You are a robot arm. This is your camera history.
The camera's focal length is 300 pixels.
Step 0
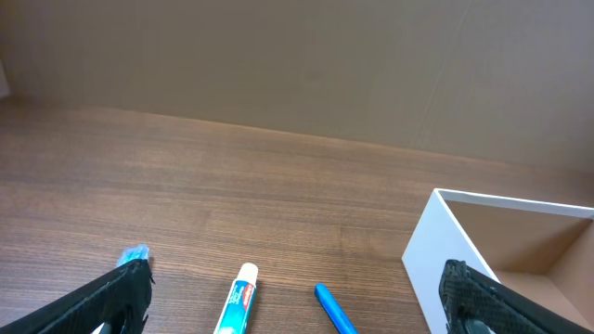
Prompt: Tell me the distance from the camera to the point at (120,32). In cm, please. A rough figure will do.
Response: 53 centimetres.

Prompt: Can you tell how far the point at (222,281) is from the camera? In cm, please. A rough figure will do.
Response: 29 centimetres.

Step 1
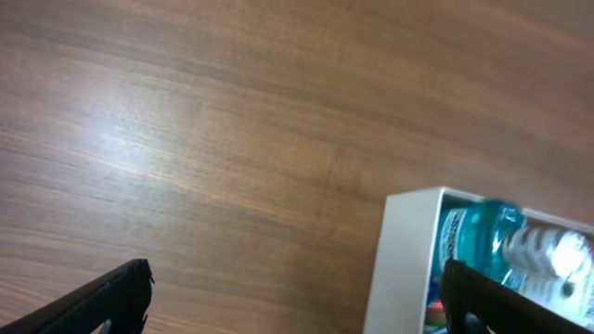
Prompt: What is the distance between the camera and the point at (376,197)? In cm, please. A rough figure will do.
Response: 35 centimetres.

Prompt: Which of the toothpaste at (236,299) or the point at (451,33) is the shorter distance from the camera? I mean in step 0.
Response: The toothpaste at (236,299).

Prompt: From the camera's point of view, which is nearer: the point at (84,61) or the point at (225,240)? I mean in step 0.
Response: The point at (225,240).

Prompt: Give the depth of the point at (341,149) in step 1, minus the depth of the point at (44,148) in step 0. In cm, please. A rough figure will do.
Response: -8 centimetres.

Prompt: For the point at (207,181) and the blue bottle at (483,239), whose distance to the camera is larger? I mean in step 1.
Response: The point at (207,181).

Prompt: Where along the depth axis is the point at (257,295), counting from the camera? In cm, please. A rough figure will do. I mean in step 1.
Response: 31 centimetres.

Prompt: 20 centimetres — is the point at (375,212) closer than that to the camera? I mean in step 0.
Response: No.

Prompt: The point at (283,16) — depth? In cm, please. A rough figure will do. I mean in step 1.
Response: 37 centimetres.

